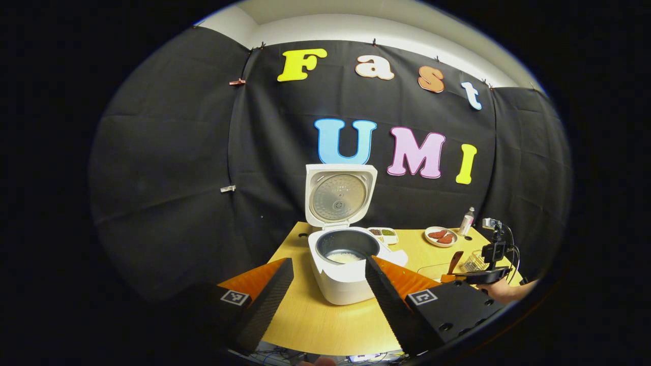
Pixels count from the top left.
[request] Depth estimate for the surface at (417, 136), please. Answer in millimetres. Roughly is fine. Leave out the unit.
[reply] 770
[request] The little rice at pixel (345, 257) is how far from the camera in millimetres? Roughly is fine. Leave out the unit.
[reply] 532
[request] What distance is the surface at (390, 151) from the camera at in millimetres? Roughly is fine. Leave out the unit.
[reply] 811
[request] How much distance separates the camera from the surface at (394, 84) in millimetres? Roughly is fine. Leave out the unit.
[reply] 696
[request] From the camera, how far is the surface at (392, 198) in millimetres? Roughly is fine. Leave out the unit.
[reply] 864
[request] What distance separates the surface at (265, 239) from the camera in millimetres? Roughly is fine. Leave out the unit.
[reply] 980
